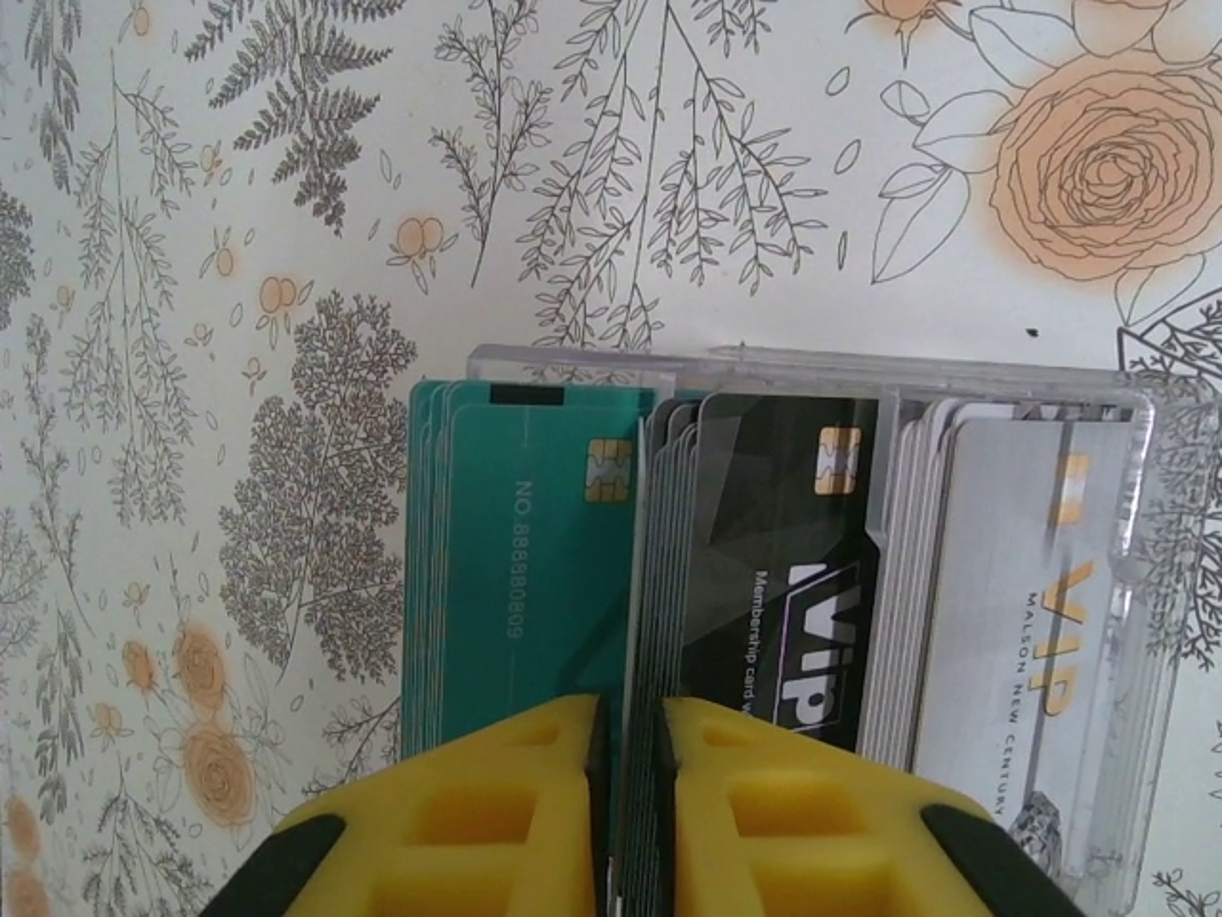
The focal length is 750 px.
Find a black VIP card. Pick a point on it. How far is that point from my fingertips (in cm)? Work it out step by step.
Where the fingertips would meet: at (631, 731), depth ≈ 9.4 cm
Black VIP card: at (778, 610), depth ≈ 11.5 cm
Forward = object depth - fingertip depth = 11.5 - 9.4 = 2.1 cm
Right of the fingertips ≈ 2.3 cm
Down from the fingertips ≈ -1.1 cm
Total distance = √(forward² + right² + down²) = √(2.1² + 2.3² + (-1.1)²) = 3.3 cm
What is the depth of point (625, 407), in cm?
11.8
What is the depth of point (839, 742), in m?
0.119
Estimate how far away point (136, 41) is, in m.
0.252
